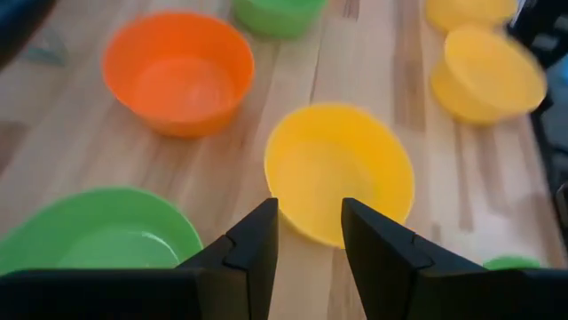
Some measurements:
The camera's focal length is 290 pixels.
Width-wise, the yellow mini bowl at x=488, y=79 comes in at 4.6 inches.
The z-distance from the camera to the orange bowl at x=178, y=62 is 11.4 inches.
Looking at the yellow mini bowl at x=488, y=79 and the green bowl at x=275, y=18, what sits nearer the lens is the green bowl.
